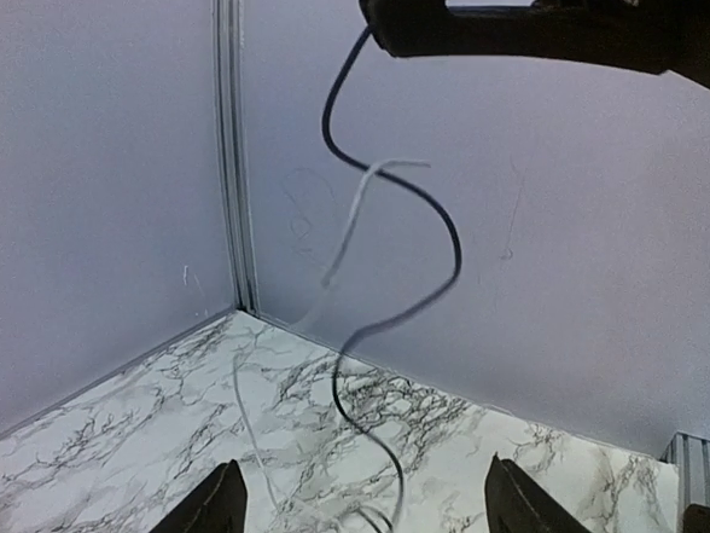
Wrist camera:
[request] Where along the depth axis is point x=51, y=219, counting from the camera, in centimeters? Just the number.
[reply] 42.2
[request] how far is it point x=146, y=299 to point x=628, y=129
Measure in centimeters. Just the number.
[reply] 66.4
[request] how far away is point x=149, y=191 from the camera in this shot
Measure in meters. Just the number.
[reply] 0.539
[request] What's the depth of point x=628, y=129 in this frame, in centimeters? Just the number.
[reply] 32.0
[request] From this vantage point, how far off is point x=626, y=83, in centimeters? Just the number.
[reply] 30.5
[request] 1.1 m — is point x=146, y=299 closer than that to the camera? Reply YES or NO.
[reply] YES
